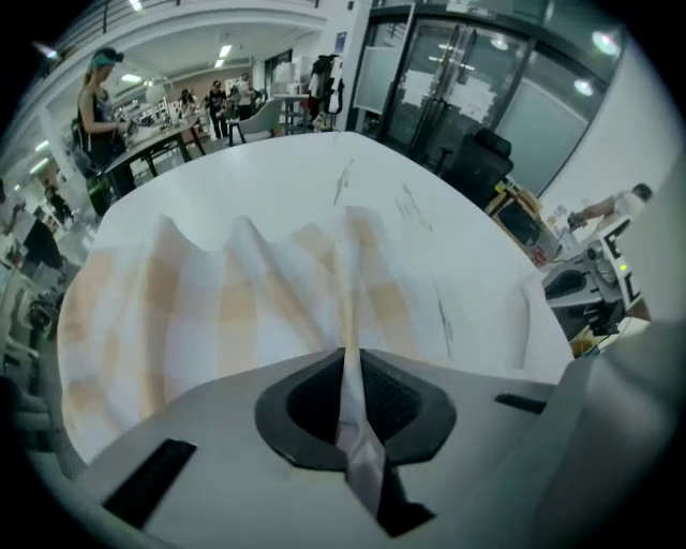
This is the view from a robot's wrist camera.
the spot at pixel (430,247) depth value - 0.167 m
depth at the spot at pixel (358,178) - 0.246 m
farthest of the spot at pixel (297,127) and the spot at pixel (295,175) - the spot at pixel (297,127)
camera depth of the spot at pixel (476,281) - 0.154 m
measured depth of the spot at pixel (347,153) - 0.300 m
camera range to the spot at pixel (370,172) - 0.264 m
